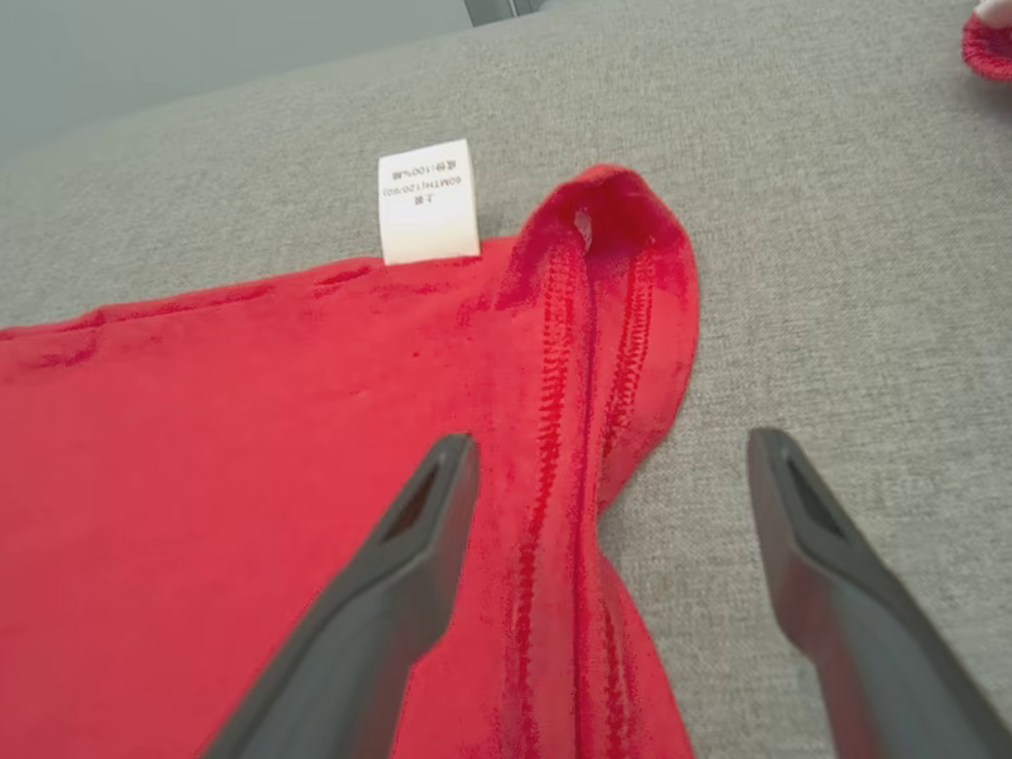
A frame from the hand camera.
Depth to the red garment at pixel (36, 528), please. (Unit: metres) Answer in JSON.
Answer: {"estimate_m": 0.17}
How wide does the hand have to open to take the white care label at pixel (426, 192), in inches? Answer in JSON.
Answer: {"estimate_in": 1}
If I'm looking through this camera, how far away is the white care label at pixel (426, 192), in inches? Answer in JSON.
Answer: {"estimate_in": 7}
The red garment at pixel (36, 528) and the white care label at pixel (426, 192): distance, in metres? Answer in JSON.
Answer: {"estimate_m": 0.13}
